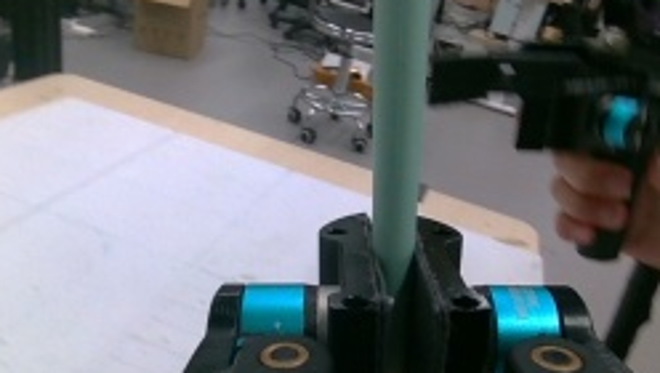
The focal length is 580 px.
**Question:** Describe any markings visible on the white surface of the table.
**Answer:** The white surface has faint lines running across it.

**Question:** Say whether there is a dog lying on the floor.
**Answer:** No, there is no dog on the floor.

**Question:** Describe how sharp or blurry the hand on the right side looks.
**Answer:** The hand on the right looks blurry.

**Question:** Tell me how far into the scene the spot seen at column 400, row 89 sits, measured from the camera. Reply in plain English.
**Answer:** It's roughly 0.081 m from the lens.

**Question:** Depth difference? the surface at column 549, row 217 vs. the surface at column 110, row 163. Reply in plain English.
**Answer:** Around 1.617 m, I think.

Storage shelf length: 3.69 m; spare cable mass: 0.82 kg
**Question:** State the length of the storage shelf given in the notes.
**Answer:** The storage shelf is 3.69 m long.

